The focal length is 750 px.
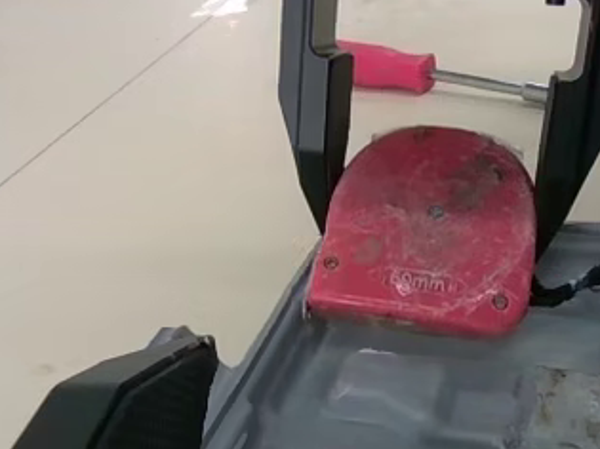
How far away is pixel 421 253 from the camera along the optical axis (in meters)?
0.190

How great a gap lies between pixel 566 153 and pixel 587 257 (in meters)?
0.046

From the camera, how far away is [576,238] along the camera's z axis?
220 mm

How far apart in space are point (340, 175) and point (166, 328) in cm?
9.1

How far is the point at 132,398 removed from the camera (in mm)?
75

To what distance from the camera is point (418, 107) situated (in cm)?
38.9

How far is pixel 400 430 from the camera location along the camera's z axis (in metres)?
0.187

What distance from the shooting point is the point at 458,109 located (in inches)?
14.98

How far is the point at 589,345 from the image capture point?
203mm

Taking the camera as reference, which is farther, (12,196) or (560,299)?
(12,196)

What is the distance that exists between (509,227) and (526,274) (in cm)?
1.4

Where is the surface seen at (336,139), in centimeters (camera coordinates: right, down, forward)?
(1.0, -2.3, 21.1)

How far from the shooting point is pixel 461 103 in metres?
0.384

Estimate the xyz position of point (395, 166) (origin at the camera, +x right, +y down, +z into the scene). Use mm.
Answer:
(26, -16, 206)

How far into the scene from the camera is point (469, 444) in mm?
177

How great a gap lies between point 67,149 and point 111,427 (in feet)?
1.225

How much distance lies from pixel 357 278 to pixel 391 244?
0.013 m

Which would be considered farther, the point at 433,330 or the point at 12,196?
the point at 12,196

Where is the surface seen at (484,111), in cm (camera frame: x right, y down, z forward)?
(9.2, -5.7, 37.3)

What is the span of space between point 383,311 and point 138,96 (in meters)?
0.329

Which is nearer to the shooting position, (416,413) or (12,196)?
(416,413)
